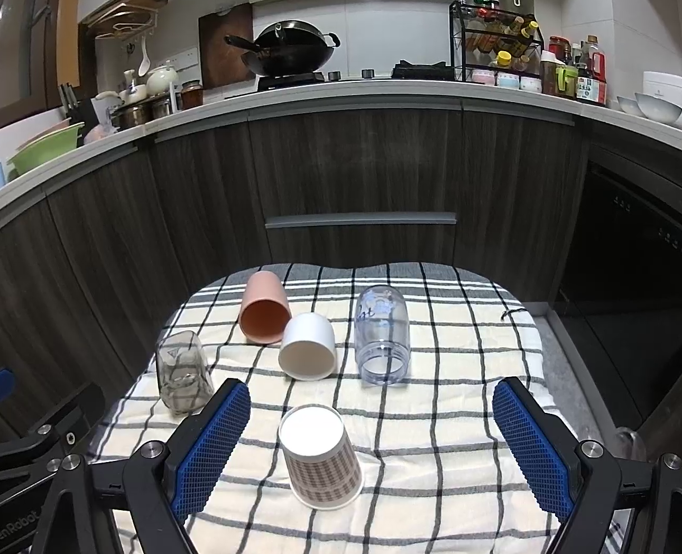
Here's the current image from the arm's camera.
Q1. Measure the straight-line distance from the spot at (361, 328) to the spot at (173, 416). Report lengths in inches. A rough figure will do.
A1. approx. 10 inches

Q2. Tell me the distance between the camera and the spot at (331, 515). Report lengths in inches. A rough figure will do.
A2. approx. 9 inches

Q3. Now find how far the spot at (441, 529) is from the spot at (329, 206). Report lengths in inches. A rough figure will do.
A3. approx. 34 inches

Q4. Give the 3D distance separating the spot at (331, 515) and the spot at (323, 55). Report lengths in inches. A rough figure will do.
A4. approx. 47 inches

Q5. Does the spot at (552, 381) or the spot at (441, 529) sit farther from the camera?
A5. the spot at (552, 381)

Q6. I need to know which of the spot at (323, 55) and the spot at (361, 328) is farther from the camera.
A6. the spot at (323, 55)

